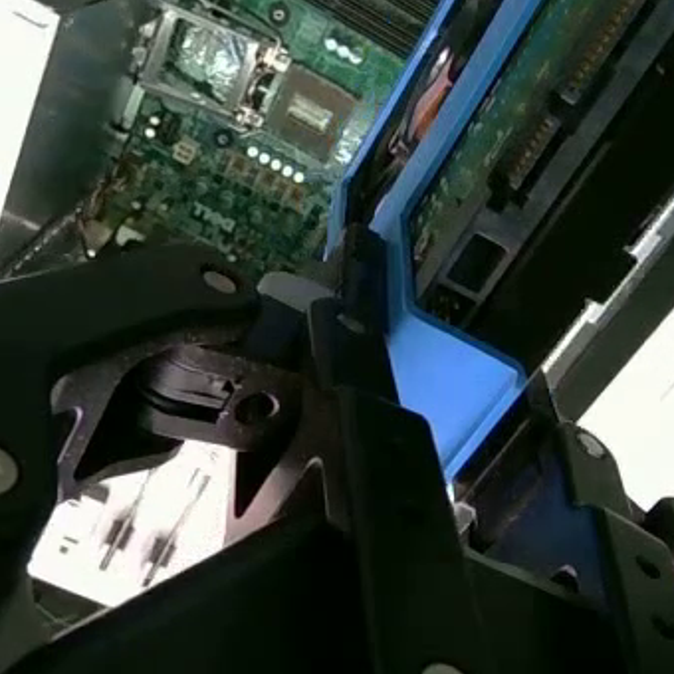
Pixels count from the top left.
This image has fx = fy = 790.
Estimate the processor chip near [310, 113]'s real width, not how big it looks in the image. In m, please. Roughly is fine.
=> About 0.04 m
